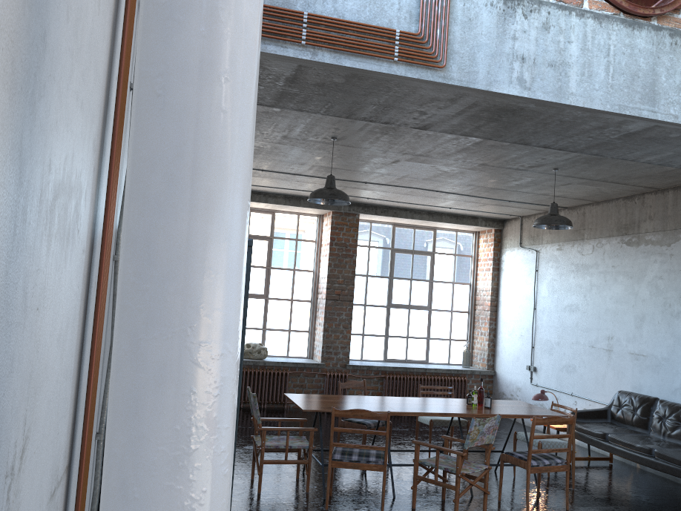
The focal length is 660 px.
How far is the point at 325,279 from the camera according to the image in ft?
41.2

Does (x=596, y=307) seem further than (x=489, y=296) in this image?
No

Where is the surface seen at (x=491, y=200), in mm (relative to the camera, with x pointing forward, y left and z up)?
(11161, -2572, 935)

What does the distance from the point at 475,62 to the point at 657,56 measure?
1.41 m

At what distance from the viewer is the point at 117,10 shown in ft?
6.19

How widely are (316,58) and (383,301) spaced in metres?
9.95

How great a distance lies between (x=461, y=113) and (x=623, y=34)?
120cm

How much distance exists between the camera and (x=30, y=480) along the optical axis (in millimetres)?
1149

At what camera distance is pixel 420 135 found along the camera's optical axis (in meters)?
7.22

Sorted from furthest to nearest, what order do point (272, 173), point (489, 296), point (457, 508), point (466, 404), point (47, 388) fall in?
point (489, 296)
point (272, 173)
point (466, 404)
point (457, 508)
point (47, 388)

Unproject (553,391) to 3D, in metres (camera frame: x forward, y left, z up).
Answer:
(11.22, -3.65, -2.33)

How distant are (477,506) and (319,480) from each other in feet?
5.76

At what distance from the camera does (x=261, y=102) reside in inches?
189

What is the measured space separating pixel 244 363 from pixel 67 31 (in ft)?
36.4

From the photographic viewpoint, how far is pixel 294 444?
7.05 m

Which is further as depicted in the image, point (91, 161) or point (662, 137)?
point (662, 137)

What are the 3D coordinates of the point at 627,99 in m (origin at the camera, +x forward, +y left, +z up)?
(4.45, -1.96, 1.07)

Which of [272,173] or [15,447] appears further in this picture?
[272,173]

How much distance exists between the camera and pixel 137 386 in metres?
0.73

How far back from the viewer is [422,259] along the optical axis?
1381cm

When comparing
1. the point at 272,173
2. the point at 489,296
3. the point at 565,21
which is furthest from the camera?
the point at 489,296

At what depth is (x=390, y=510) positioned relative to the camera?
650 centimetres

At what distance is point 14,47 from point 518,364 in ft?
40.8
